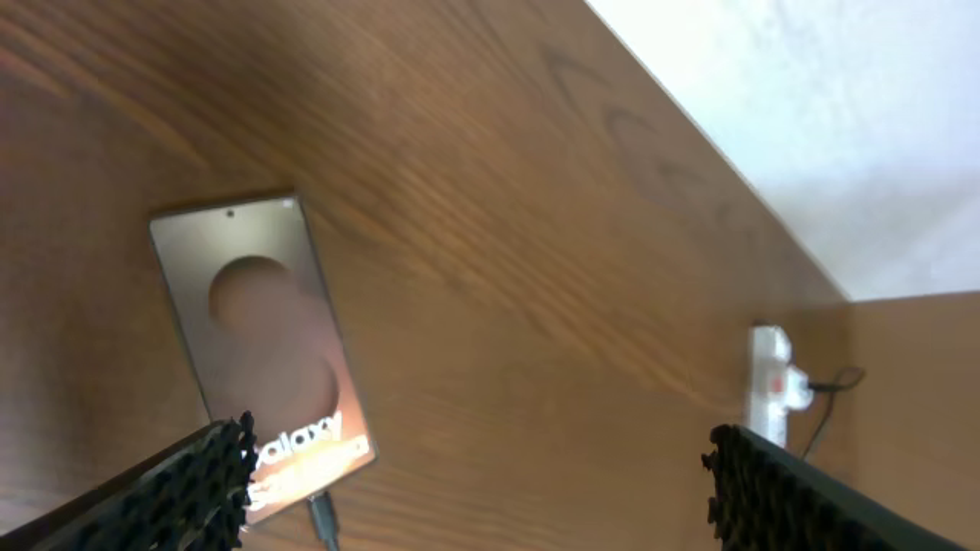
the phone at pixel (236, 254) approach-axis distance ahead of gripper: 16.6 cm
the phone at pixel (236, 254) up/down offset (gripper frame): Down 3.1 cm
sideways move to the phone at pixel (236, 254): Left 13.4 cm
